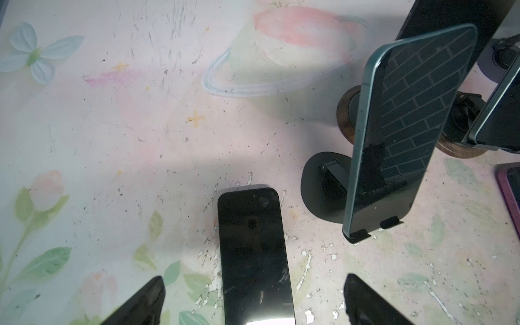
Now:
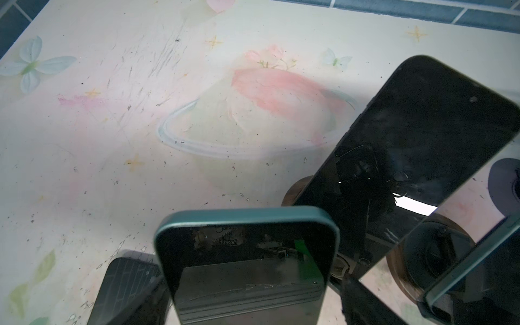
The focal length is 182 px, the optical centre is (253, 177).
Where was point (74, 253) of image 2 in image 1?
[176, 205]
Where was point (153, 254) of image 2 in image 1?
[247, 185]
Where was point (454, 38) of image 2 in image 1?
out of view
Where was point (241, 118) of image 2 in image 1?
[276, 57]
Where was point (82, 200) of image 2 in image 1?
[161, 162]
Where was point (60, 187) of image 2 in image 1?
[133, 158]
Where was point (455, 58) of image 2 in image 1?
out of view
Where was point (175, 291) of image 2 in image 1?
moved
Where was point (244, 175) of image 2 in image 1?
[298, 103]
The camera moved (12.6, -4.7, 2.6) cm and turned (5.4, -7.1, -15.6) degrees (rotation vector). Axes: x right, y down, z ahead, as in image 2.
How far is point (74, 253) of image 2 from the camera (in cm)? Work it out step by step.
In image 1: (176, 205)
Lens distortion: small, but non-square pixels can throw off triangulation
Depth ~ 20.3 cm
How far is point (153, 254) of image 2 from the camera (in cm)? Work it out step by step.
In image 1: (247, 185)
Lens distortion: small, but non-square pixels can throw off triangulation
Depth ~ 20.1 cm
